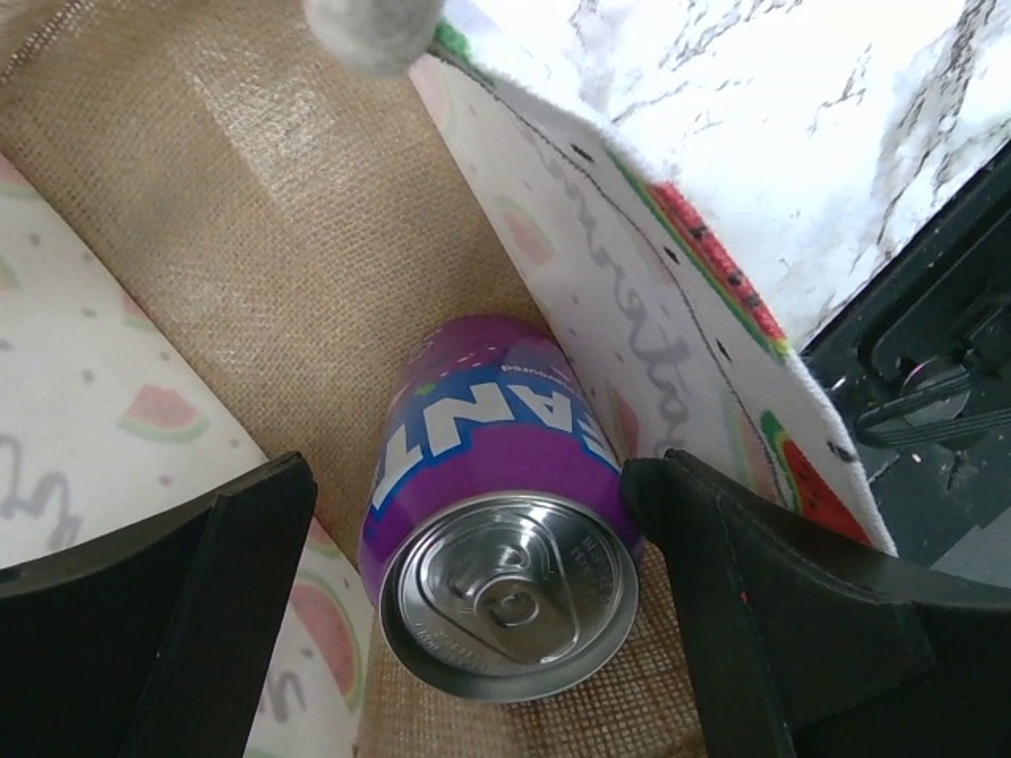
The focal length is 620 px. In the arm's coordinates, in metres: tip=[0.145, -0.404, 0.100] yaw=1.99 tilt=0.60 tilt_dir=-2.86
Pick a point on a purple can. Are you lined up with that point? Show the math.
Purple can: pixel (506, 539)
Going straight down, the gripper lands at: (481, 464)
Gap right in the image ≈ 0.003 m
Gap up in the image ≈ -0.003 m
Image right, in the arm's axes = (cos(yaw), sin(yaw)) = (cos(1.99), sin(1.99)) = (-0.407, 0.913)
Image up, in the arm's axes = (-sin(yaw), cos(yaw)) = (-0.913, -0.407)
Move = gap right × image right + gap up × image up = 0.003 × (-0.407, 0.913) + (-0.003) × (-0.913, -0.407) = (0.002, 0.004) m
Target = tip + move = (0.145, -0.404) + (0.002, 0.004) = (0.147, -0.400) m
Length of the move = √(0.002² + 0.004²) = 0.004 m
Lined up (within 0.02 m)? 0.004 < 0.02, so yes
